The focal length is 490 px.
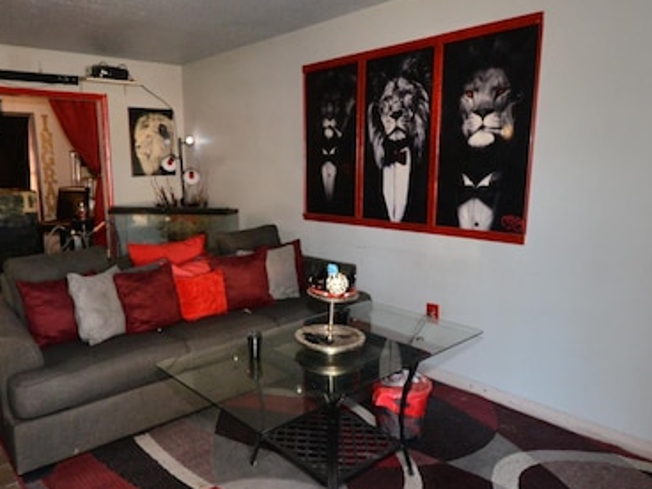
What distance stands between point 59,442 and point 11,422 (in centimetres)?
25

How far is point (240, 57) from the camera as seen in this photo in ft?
15.2

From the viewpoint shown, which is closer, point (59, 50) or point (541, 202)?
point (541, 202)

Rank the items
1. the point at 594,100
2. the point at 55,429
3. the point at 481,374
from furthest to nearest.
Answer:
the point at 481,374 > the point at 594,100 > the point at 55,429

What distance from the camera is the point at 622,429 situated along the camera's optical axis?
282 centimetres

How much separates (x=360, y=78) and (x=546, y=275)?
1.87 m

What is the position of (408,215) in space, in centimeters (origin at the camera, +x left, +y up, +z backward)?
(-56, 21, -352)

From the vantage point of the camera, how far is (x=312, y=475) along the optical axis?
2.33 metres

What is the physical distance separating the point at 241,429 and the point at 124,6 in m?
2.89

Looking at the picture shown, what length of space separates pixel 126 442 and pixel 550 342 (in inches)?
98.3

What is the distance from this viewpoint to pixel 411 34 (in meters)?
3.36

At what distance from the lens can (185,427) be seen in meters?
2.78

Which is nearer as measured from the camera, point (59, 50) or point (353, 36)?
point (353, 36)

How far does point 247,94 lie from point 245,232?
148cm

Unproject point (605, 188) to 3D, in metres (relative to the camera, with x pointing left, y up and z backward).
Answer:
(-1.44, 0.29, -2.74)

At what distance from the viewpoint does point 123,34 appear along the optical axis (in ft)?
12.9

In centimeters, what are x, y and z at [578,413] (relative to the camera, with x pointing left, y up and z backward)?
(-141, -96, -296)

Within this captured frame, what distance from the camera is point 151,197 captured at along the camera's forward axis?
213 inches

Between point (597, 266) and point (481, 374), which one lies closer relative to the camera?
point (597, 266)

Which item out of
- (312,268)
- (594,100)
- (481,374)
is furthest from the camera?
(312,268)

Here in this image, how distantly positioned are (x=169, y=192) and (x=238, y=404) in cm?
394

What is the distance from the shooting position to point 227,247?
3840 mm

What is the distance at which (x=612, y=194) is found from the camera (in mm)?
2722
